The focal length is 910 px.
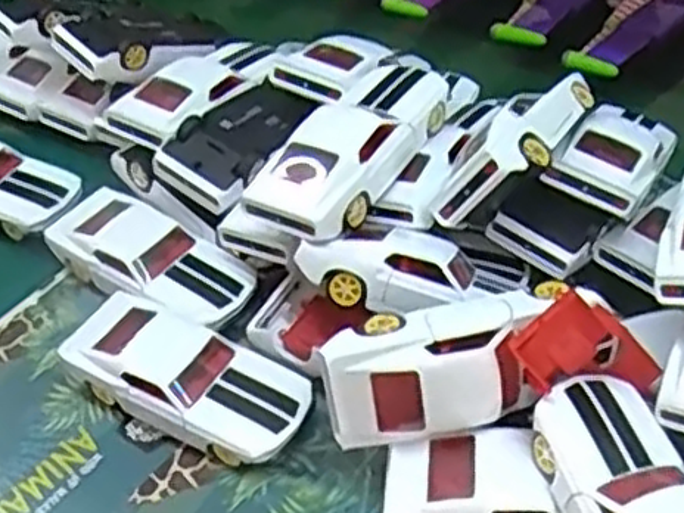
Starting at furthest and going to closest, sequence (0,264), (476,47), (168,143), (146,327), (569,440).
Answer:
(476,47) > (0,264) > (168,143) > (146,327) > (569,440)

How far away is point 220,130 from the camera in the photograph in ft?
1.720

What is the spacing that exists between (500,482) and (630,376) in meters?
0.077

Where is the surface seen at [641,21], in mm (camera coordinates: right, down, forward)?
(223, -175, 671)

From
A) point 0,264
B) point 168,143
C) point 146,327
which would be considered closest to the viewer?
point 146,327

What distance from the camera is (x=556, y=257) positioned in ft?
1.516

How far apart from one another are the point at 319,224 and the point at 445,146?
97 mm

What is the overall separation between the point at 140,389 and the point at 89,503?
0.188ft

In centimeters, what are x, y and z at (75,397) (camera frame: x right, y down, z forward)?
(-13.9, 7.4, 47.9)

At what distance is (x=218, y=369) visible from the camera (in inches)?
17.76

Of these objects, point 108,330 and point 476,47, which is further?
point 476,47

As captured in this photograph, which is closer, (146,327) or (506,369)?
(506,369)

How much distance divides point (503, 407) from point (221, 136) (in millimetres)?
230

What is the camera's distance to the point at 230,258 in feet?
1.705

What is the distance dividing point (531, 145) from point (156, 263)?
0.703 ft

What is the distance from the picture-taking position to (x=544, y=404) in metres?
0.376

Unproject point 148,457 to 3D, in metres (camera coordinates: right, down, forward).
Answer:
(-0.095, 0.099, 0.447)

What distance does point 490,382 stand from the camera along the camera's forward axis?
38.7 cm

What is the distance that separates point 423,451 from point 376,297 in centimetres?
7.6

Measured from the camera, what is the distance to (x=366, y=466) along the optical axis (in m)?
0.433

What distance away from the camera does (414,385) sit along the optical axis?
1.263ft

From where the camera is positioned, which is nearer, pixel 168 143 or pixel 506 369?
pixel 506 369

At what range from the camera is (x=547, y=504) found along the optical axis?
1.222 feet
